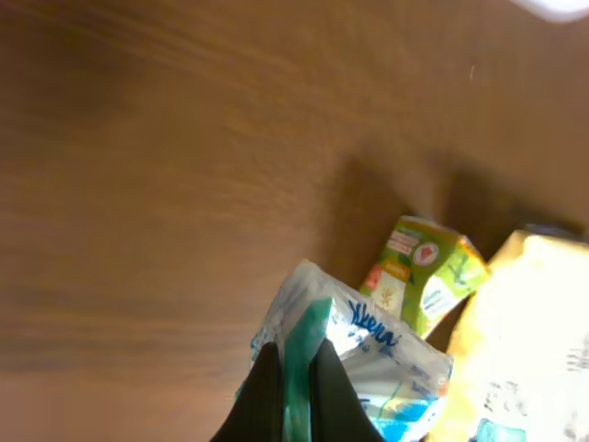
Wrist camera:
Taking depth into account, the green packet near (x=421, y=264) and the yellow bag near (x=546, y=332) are 11.4 cm apart.
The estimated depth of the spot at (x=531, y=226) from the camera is 29.7 cm.
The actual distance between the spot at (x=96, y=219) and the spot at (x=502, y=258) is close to 23.8 cm.
